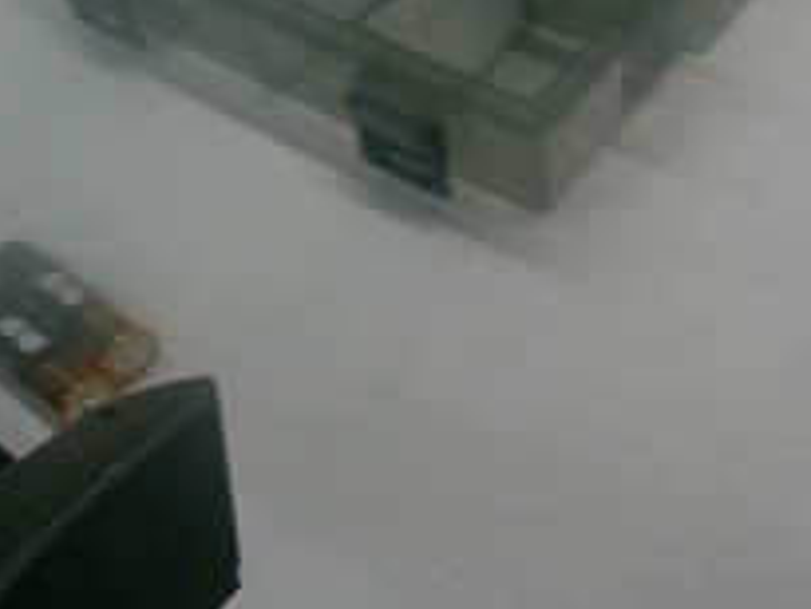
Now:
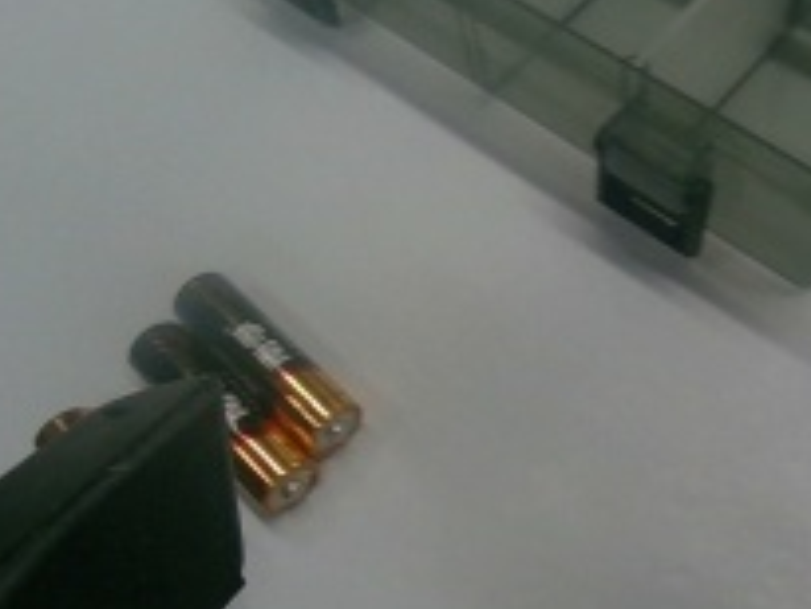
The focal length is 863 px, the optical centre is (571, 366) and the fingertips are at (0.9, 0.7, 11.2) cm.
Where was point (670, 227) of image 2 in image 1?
[424, 175]
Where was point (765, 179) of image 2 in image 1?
[482, 114]
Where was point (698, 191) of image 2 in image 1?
[429, 132]
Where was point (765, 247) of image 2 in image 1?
[503, 183]
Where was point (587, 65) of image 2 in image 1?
[333, 39]
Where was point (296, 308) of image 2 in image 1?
[101, 268]
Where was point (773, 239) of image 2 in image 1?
[507, 175]
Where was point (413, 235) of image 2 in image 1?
[207, 203]
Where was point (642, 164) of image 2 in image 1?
[385, 113]
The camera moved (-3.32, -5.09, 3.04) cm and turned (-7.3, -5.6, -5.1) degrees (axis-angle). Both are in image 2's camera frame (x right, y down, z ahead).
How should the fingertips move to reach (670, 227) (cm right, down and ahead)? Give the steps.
In image 1: (424, 175)
Lens distortion: small
Corrected for the turn = (424, 175) rotated by (7.3, 5.6, 5.1) degrees = (529, 49)
Disparity in y = 49 - 227 = -178 px
Pixels from centre = 49 - 366 = -317 px
Depth = (focal length * move down - pixels from centre * move ahead) / disparity = (863 * (-5.09) - (-317) * 3.04) / (-178) = (-4392.67 - (-963.68)) / (-178) = -3428.99 / (-178) = 19.3 cm
Right of the camera = (x - centre x) * depth / focal length = (670 - 571) * 19.3 / 863 = 2.2 cm
Down from the camera = (y - centre y) * depth / focal length = (227 - 366) * 19.3 / 863 = -3.1 cm
Offset = (right, down, depth) - fingertips = (2.2, -3.1, 19.3) - (0.9, 0.7, 11.2) = (1.3, -3.8, 8.1) cm
Between the fingers? no
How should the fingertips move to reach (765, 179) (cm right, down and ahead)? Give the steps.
In image 1: (482, 114)
Lens distortion: small
Corrected for the turn = (482, 114) rotated by (7.3, 5.6, 5.1) degrees = (593, -13)
Disparity in y = -13 - 179 = -192 px
Pixels from centre = -13 - 366 = -379 px
Depth = (focal length * move down - pixels from centre * move ahead) / disparity = (863 * (-5.09) - (-379) * 3.04) / (-192) = (-4392.67 - (-1152.16)) / (-192) = -3240.51 / (-192) = 16.9 cm
Right of the camera = (x - centre x) * depth / focal length = (765 - 571) * 16.9 / 863 = 3.8 cm
Down from the camera = (y - centre y) * depth / focal length = (179 - 366) * 16.9 / 863 = -3.7 cm
Offset = (right, down, depth) - fingertips = (3.8, -3.7, 16.9) - (0.9, 0.7, 11.2) = (2.9, -4.4, 5.7) cm
Between the fingers? no
